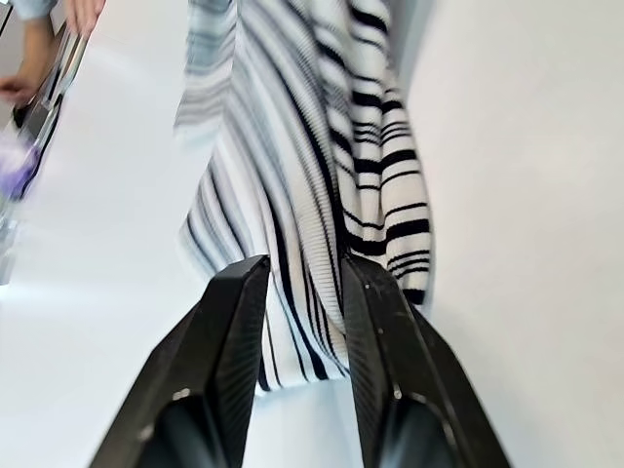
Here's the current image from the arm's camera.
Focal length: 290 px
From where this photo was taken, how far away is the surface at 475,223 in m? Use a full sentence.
In camera coordinates, the surface at 475,223 has a depth of 0.099 metres.
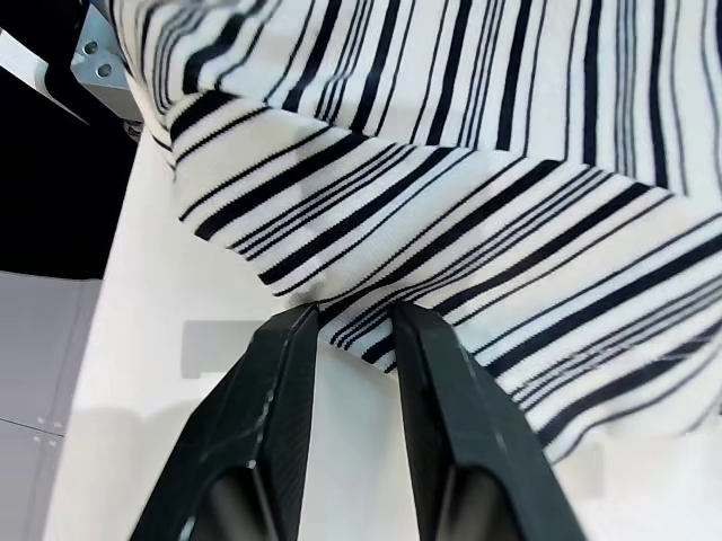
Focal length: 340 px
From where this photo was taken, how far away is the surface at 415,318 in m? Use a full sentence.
In camera coordinates, the surface at 415,318 has a depth of 0.076 metres.
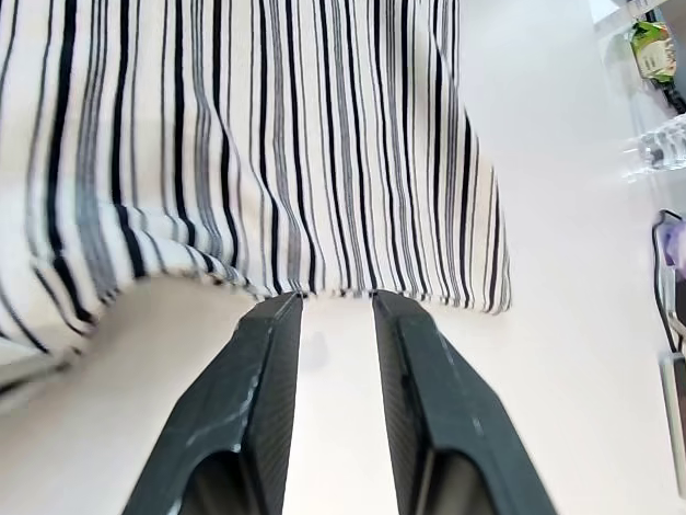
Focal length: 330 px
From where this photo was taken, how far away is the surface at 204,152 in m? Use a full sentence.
In camera coordinates, the surface at 204,152 has a depth of 0.130 metres.
